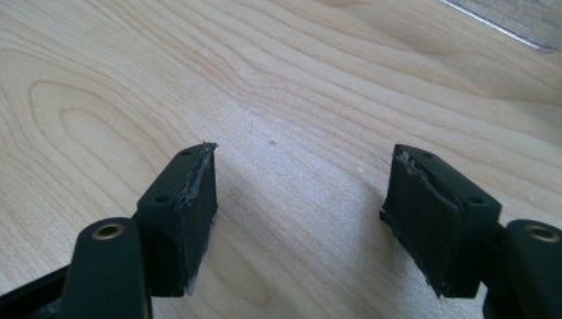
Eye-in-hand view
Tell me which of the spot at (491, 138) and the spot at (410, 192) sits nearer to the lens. spot at (410, 192)
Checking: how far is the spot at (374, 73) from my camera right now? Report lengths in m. 0.136
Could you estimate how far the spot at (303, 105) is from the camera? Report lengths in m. 0.127
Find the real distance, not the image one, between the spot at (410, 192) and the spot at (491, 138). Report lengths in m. 0.063
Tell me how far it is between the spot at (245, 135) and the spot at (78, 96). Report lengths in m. 0.069
